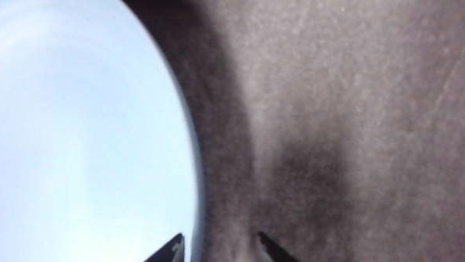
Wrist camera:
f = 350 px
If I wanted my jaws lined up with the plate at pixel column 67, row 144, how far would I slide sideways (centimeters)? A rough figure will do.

8 left

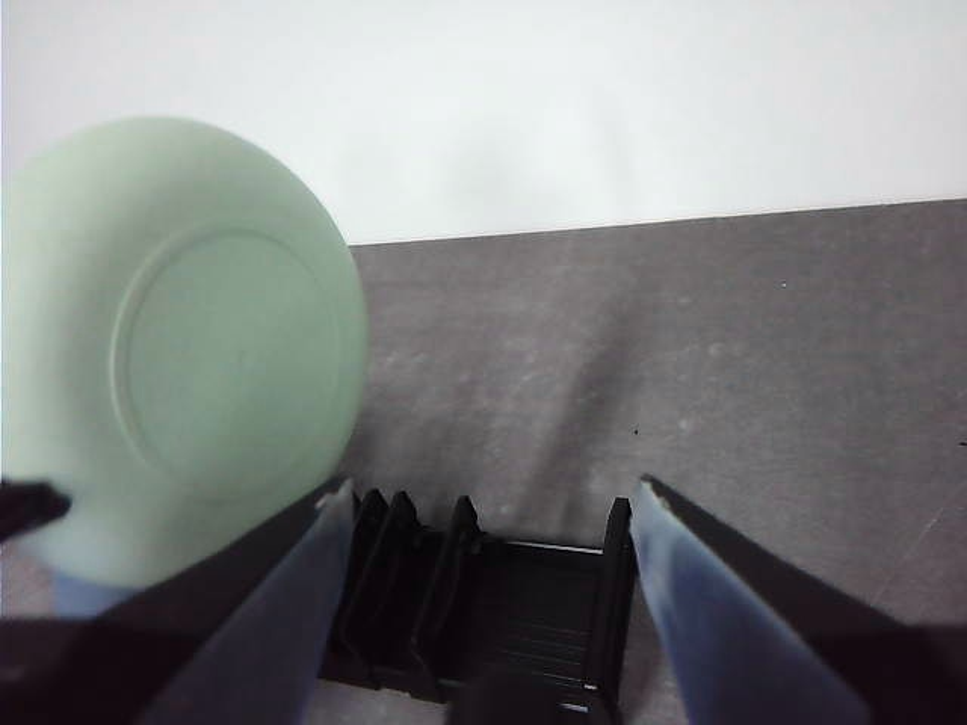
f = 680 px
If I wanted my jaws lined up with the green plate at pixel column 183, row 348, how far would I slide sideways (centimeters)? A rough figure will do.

12 left

